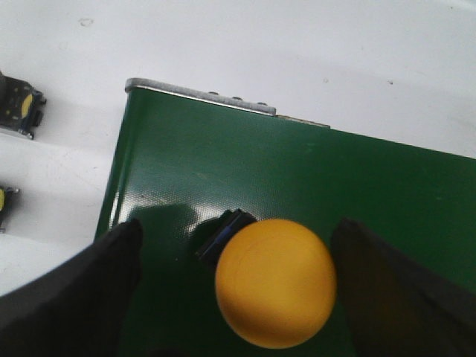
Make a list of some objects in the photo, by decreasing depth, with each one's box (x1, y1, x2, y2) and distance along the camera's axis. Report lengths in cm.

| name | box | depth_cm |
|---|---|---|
| black plastic part | [0, 76, 46, 139] | 20.8 |
| green tray | [97, 79, 476, 357] | 18.9 |
| black plastic part | [196, 209, 257, 270] | 16.4 |

